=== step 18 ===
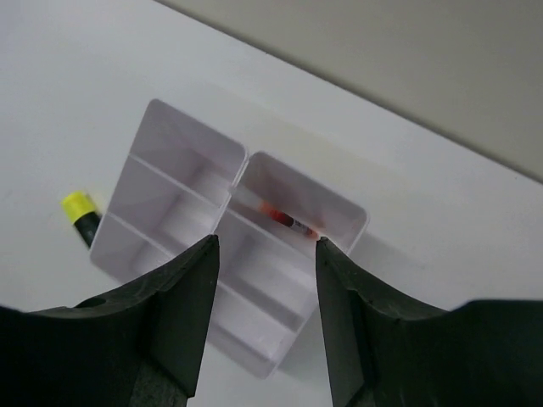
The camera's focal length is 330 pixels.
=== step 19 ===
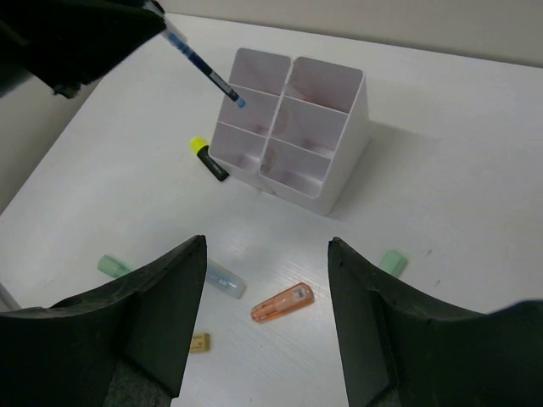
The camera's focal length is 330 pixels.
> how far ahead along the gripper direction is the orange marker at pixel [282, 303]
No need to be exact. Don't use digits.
nine centimetres
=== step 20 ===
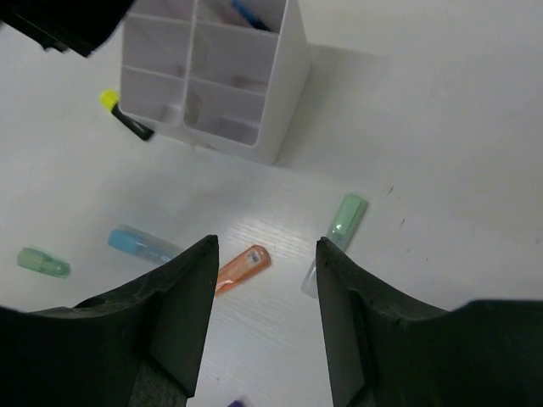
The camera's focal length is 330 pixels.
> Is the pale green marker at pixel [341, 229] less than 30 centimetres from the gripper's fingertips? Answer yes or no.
yes
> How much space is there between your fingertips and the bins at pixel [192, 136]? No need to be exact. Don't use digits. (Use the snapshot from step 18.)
eighteen centimetres
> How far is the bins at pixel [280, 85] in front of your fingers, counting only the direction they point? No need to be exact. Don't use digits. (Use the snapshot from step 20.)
twenty-two centimetres
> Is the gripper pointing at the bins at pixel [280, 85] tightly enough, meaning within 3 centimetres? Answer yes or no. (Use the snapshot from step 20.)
no
